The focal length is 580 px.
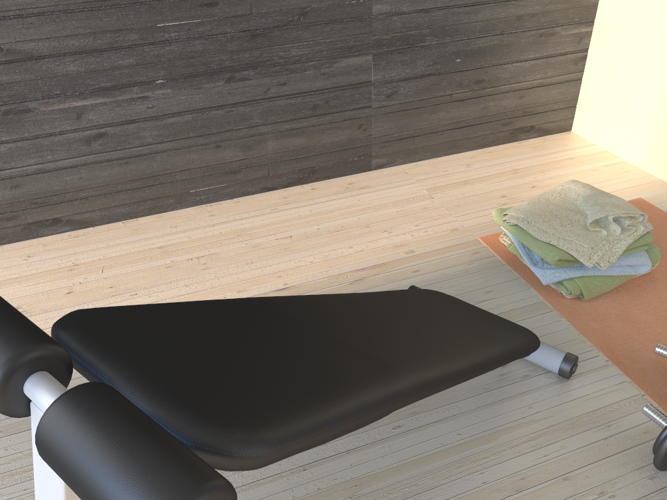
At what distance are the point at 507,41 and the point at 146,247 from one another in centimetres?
166

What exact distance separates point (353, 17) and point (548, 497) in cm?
168

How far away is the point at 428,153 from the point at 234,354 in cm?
197

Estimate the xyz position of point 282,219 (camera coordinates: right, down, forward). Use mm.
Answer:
(-193, -114, 2179)

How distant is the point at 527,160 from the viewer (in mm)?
2521

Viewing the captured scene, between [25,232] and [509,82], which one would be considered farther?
[509,82]

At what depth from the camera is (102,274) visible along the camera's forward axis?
1.93 meters

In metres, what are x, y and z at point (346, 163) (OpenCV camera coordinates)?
(0.05, -0.36, 2.42)

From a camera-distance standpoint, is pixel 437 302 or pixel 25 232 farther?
pixel 25 232

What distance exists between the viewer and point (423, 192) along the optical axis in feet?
7.60

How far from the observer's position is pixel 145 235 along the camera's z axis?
212 cm

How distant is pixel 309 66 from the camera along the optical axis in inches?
84.5

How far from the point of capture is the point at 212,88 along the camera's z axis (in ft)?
6.78

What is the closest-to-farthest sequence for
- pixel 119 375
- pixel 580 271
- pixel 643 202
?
pixel 119 375 < pixel 580 271 < pixel 643 202

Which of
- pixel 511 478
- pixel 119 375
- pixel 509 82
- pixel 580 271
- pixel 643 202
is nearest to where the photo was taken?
pixel 119 375

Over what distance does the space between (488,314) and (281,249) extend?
0.80m

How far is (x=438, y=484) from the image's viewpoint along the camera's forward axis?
4.10ft

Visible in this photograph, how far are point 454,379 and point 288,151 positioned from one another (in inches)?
60.1

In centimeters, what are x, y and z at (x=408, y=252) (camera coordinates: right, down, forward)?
(26, 1, 198)

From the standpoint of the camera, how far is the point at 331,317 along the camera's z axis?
1027 millimetres

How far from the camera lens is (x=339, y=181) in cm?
242

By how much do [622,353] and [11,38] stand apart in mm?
2003
